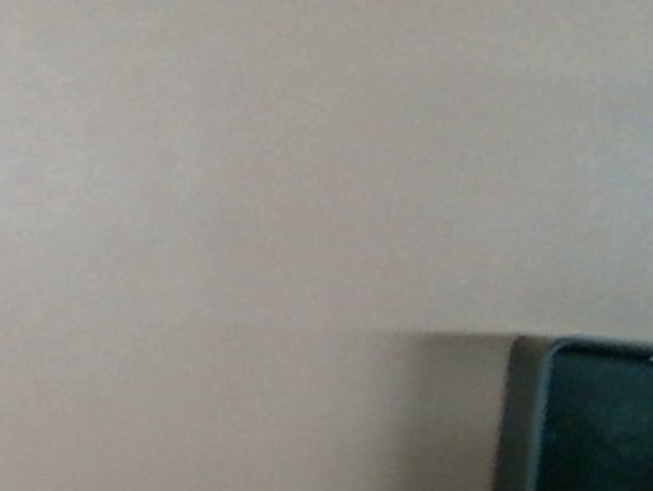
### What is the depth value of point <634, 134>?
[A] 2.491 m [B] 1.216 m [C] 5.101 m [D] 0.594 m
[D] 0.594 m

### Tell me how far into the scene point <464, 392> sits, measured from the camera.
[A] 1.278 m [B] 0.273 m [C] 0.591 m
[C] 0.591 m

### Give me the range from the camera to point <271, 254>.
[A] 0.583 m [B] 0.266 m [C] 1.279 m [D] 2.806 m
[A] 0.583 m

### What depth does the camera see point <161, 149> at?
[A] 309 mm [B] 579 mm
[B] 579 mm

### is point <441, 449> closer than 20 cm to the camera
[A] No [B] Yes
[A] No

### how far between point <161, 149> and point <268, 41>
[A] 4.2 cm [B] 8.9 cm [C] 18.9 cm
[B] 8.9 cm

